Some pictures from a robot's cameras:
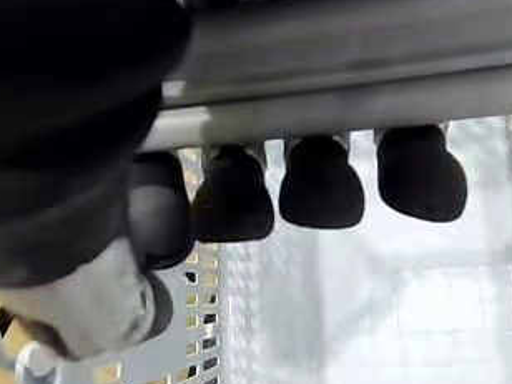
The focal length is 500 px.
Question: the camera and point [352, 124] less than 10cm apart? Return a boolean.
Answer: true

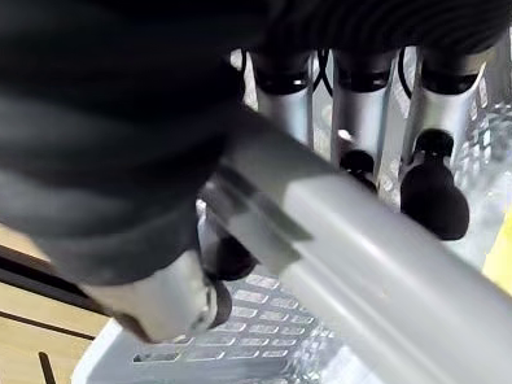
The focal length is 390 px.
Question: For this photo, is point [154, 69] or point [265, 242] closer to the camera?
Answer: point [154, 69]

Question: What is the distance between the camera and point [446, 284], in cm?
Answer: 6.3cm

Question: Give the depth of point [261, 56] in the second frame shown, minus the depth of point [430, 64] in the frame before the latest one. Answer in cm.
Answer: 2.7cm

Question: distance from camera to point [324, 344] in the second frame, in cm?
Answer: 30.8cm

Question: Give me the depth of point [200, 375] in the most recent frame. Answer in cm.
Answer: 24.8cm

